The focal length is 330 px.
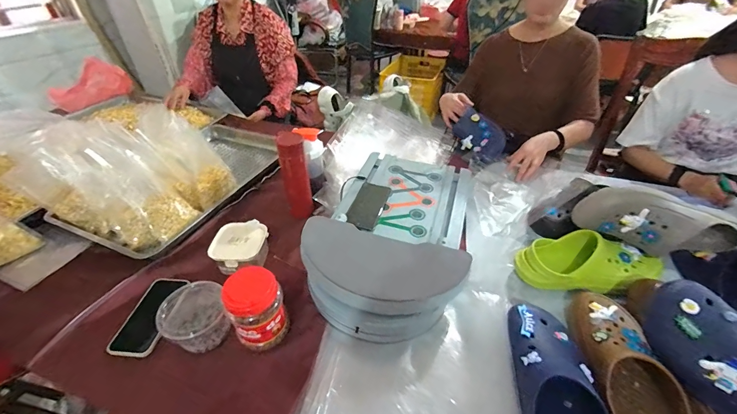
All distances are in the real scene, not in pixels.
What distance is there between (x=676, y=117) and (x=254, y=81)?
1.535 m

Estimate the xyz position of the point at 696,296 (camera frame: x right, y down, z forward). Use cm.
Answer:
(47.4, 13.0, 47.7)

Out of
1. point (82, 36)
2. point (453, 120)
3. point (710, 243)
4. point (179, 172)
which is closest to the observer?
point (710, 243)

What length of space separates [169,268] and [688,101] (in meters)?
1.365

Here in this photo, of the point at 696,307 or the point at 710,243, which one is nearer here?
the point at 696,307

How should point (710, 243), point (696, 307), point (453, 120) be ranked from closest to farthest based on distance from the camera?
point (696, 307) < point (710, 243) < point (453, 120)

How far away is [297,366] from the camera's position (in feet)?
1.854

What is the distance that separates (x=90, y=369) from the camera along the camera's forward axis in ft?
1.831

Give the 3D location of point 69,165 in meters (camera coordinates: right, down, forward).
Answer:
(-0.695, -0.096, 0.765)

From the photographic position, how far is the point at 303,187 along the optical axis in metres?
0.819

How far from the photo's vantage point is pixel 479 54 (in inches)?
47.34

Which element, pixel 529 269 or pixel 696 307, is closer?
pixel 696 307

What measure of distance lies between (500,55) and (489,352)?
3.326 ft

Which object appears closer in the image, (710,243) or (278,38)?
(710,243)

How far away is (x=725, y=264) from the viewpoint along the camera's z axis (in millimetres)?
603

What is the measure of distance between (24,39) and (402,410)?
226.1 centimetres

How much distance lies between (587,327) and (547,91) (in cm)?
83.5

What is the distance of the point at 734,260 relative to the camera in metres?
0.598

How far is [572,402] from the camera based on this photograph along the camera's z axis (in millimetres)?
493

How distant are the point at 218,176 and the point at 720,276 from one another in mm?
1076

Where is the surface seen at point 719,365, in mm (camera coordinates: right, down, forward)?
(451, 204, 423)

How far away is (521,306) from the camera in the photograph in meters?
0.581

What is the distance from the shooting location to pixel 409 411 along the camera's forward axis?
506mm
